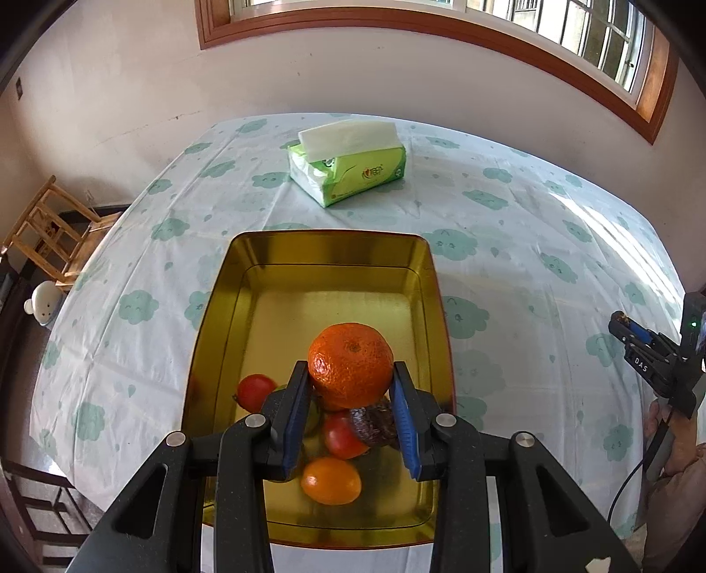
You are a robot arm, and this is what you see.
please estimate depth for the spot at pixel 293,515 Answer: 15.1 centimeters from the camera.
Quick one: depth of the spot at pixel 148,377? Answer: Roughly 19.9 centimeters.
Which one is more distant from the lens: the spot at pixel 212,224 or the spot at pixel 136,351? Answer: The spot at pixel 212,224 is deeper.
The spot at pixel 488,326 or the spot at pixel 302,482, farther from camera? Answer: Looks like the spot at pixel 488,326.
Camera-to-spot at pixel 212,218 range? Answer: Around 31.1 centimeters.
Determine the distance from the spot at pixel 293,515 to the spot at pixel 212,218. Answer: I'd say 34.0 centimeters.
